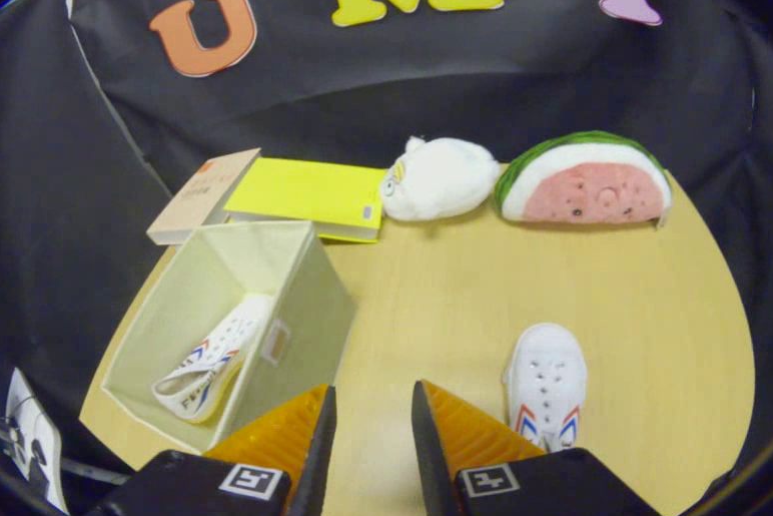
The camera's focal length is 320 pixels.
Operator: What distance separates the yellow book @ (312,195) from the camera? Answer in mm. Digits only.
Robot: 522
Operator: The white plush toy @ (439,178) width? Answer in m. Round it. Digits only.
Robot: 0.18
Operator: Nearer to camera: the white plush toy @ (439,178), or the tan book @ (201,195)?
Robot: white plush toy
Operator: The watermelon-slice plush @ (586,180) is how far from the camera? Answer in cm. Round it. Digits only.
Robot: 38
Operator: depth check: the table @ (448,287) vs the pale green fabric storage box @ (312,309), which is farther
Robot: table
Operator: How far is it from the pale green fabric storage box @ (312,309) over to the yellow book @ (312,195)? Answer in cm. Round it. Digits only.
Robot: 26
